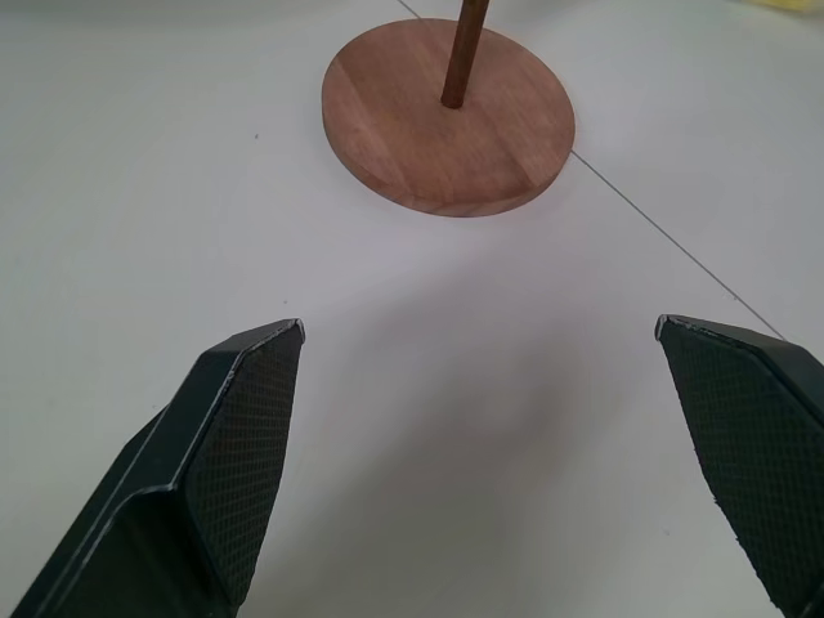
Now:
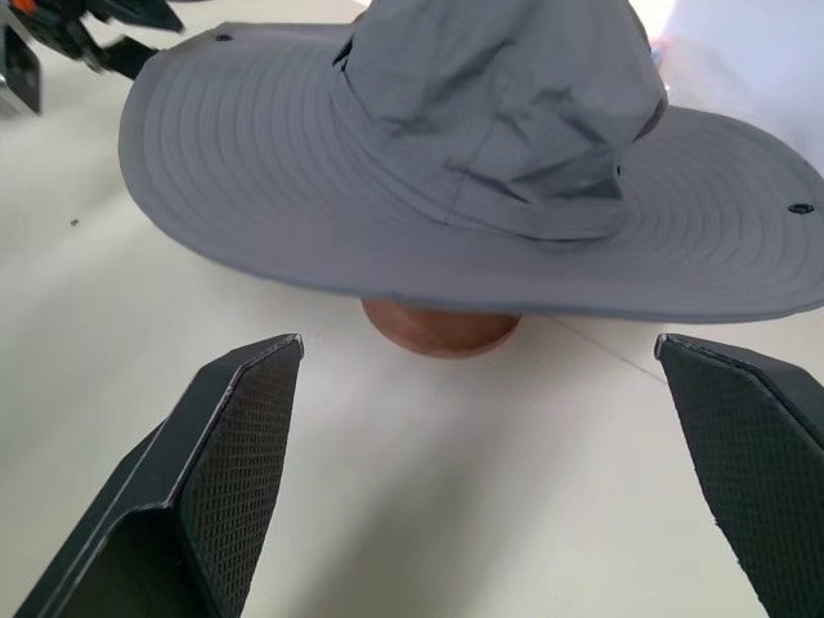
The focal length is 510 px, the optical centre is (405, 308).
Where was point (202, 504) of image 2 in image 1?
on the gripper
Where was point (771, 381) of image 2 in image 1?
on the gripper
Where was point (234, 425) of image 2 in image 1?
on the gripper
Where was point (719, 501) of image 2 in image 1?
on the gripper
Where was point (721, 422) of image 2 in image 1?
on the gripper
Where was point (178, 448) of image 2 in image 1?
on the gripper
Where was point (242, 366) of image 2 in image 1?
on the gripper
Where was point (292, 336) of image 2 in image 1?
on the gripper
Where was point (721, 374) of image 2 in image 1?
on the gripper
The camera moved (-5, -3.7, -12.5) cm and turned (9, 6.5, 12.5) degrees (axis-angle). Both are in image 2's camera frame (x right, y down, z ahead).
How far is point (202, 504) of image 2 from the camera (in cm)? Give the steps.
In image 1: it moves with the camera, so can't triangulate
Estimated depth ≈ 6.2 cm
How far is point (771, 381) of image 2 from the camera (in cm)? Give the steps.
In image 1: it moves with the camera, so can't triangulate
Estimated depth ≈ 7.2 cm
